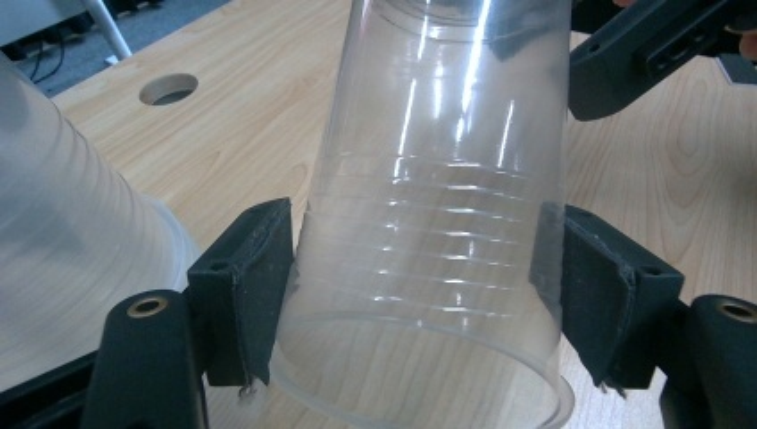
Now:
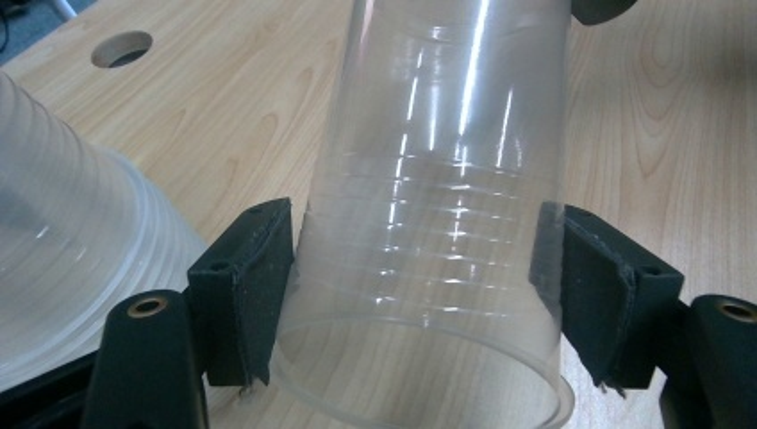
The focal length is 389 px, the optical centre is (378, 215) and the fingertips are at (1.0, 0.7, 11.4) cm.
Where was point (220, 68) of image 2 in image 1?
[258, 115]
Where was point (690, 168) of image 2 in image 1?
[717, 261]
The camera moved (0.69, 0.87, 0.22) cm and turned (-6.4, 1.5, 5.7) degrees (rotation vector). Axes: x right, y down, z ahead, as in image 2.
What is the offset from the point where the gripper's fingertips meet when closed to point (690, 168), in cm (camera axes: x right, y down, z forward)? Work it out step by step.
Match in image 1: (717, 261)
Lens distortion: small
Corrected for the turn = (717, 261) rotated by (6.4, -1.5, -5.7) degrees = (699, 184)
Parallax in y = 184 − 168 = 16 px
Pixels from centre = 184 − 215 = -31 px
Depth = (focal length × move down − pixels from centre × move ahead) ÷ parallax = (389 × 0.87 − (-31) × 0.22) ÷ 16 = (338.43 − (-6.82)) ÷ 16 = 345.25 ÷ 16 = 21.6 cm
Right of the camera ≈ 17.5 cm
Down from the camera ≈ -2.6 cm
Offset = (right, down, depth) − fingertips = (17.5, -2.6, 21.6) − (1.0, 0.7, 11.4) = (16.5, -3.3, 10.2) cm
Between the fingers? no
